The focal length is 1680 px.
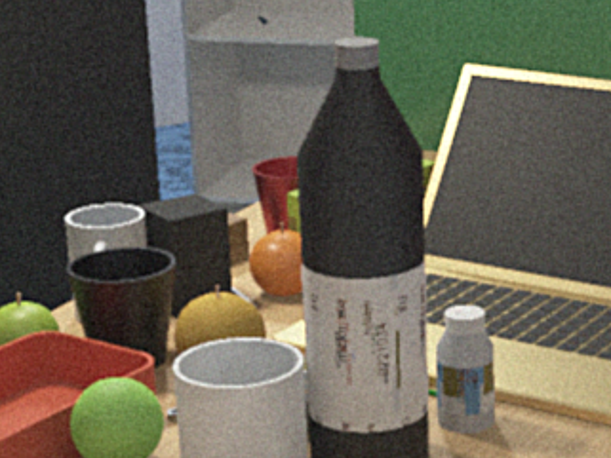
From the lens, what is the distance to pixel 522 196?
5.171ft

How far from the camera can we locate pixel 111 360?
1.36m

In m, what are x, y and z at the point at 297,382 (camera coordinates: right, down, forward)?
(-0.005, 0.109, 1.189)

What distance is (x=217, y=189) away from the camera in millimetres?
2699

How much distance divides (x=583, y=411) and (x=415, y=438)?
0.15m

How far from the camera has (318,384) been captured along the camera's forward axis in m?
1.20

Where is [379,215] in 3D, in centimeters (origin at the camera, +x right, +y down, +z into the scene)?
(5.0, -0.9, 114.2)

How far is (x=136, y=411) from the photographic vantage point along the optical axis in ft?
3.98

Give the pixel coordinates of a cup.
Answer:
(126, 303)

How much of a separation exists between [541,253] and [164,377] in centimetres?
37.6

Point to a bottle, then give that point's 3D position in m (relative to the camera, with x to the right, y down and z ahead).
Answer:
(364, 278), at (0.040, 0.034, 1.154)

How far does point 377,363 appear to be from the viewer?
1174 millimetres

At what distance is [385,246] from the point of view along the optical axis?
1150 mm

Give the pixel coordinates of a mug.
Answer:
(240, 422)

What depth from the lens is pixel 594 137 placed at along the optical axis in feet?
5.11
